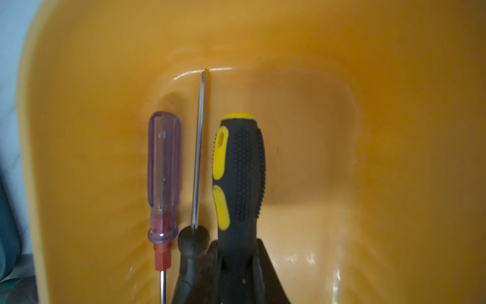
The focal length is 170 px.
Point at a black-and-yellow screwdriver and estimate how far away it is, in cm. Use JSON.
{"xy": [238, 158], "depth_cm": 6.7}
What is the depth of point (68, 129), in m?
0.078
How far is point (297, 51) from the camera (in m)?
0.098
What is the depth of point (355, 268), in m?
0.108
